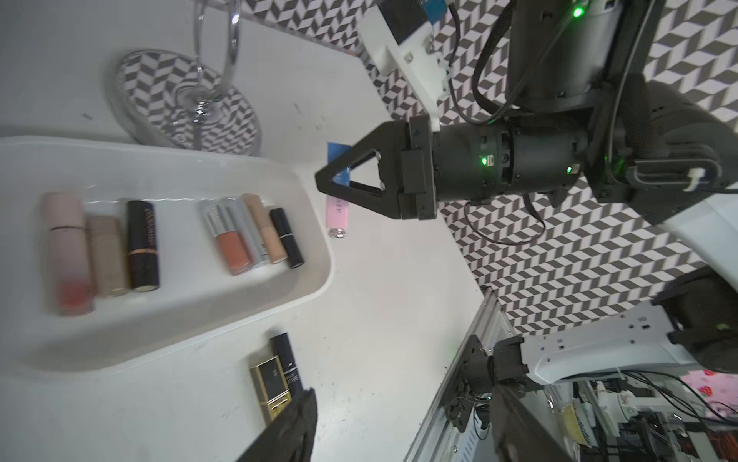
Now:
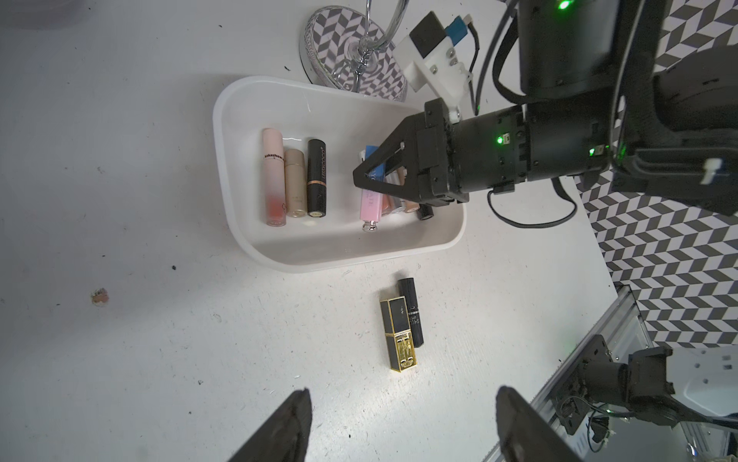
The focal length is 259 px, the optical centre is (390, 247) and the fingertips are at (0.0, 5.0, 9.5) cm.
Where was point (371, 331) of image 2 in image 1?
[241, 405]
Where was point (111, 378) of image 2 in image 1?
out of view
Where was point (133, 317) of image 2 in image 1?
out of view
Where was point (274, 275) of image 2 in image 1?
[79, 380]
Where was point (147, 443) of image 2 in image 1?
out of view
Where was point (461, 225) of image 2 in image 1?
[328, 270]
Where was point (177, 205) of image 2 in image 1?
out of view
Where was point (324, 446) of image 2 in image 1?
out of view
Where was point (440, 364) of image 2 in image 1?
[330, 413]
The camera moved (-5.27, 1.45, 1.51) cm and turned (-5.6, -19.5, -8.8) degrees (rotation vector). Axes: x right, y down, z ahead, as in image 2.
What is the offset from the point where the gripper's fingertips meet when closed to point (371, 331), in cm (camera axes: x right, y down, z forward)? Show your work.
In image 1: (241, 405)
Lens distortion: small
With the camera's turn undone = (241, 405) rotated by (5.6, 19.5, 8.8) degrees = (330, 341)
Disparity in x = 330 - 371 = -41 px
Pixels from centre = 330 - 390 = -60 px
Depth = (focal length × move right - pixels from centre × move ahead) / disparity = (259 × (-5.27) - (-60) × 1.51) / (-41) = (-1364.93 - (-90.6)) / (-41) = -1274.33 / (-41) = 31.1 cm
Right of the camera ≈ -2.4 cm
Down from the camera ≈ 9.3 cm
From the fingertips = (right, down, depth) - fingertips = (-2.4, 9.3, 31.1) - (0.0, 5.0, 9.5) = (-2.4, 4.3, 21.6) cm
Between the fingers? no
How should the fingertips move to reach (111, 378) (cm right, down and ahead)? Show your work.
In image 1: out of view, so can't triangulate
Estimated depth ≈ 19.6 cm
Right of the camera ≈ -21.4 cm
Down from the camera ≈ 9.2 cm
From the fingertips = (right, down, depth) - fingertips = (-21.4, 9.2, 19.6) - (0.0, 5.0, 9.5) = (-21.4, 4.2, 10.1) cm
Between the fingers? no
